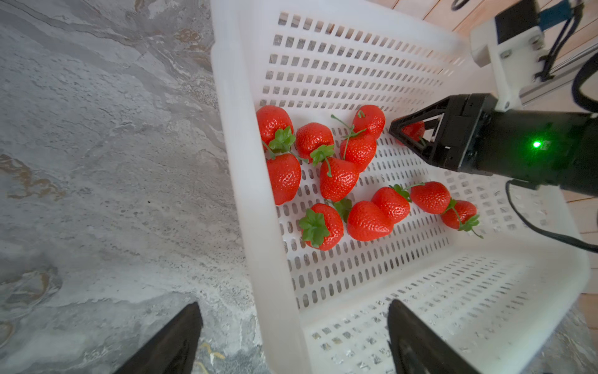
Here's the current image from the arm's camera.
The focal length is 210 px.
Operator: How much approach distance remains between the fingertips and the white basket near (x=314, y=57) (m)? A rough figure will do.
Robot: 0.14 meters in the pointing direction.
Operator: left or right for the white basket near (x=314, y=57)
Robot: Right, I think.
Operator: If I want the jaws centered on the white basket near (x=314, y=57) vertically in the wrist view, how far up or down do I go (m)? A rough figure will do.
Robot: That's 0.10 meters up, gripper frame.
